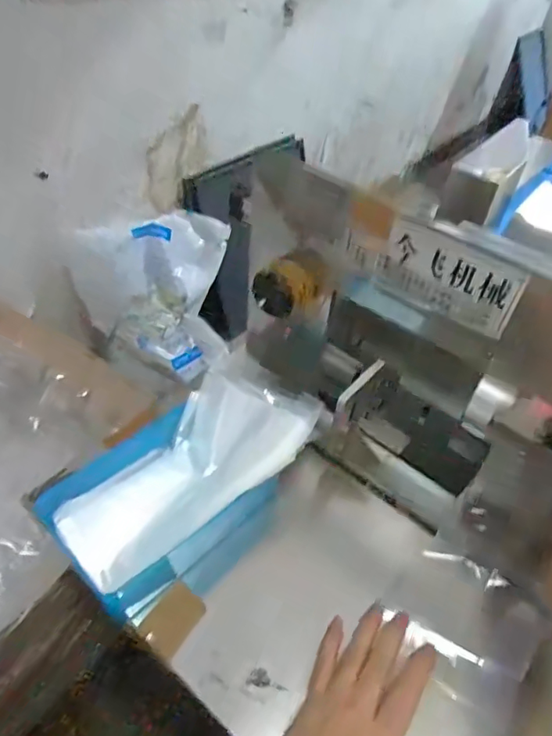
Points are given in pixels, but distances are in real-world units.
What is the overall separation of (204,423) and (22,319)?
2.243 ft

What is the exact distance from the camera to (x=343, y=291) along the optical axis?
516mm

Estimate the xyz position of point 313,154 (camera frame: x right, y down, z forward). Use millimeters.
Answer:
(153, -861, 2048)

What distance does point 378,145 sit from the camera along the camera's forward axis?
2.476 metres

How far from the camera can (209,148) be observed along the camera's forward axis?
163.5 centimetres

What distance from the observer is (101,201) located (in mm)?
1291

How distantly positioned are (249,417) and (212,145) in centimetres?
137.5

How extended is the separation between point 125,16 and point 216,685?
52.82 inches

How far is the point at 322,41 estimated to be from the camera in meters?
1.711

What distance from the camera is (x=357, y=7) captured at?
1.733 metres

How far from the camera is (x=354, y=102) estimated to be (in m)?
2.062

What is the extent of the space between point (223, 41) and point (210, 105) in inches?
6.77

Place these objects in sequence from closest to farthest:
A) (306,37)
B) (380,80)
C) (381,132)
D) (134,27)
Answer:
(134,27)
(306,37)
(380,80)
(381,132)

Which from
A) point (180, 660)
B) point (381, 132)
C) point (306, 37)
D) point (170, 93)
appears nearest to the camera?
point (180, 660)

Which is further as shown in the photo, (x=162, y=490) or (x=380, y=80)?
(x=380, y=80)

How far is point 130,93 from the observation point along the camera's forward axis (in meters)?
1.270

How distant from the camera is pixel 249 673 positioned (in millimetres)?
438

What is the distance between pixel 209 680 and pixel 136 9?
1364 mm

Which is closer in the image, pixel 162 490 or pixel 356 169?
pixel 162 490

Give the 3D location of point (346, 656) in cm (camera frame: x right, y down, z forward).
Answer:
(5.7, 23.2, 40.9)

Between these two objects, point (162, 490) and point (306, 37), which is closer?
point (162, 490)

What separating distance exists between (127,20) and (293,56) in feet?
2.169

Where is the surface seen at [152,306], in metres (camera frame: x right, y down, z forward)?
(-0.355, -0.177, 1.465)
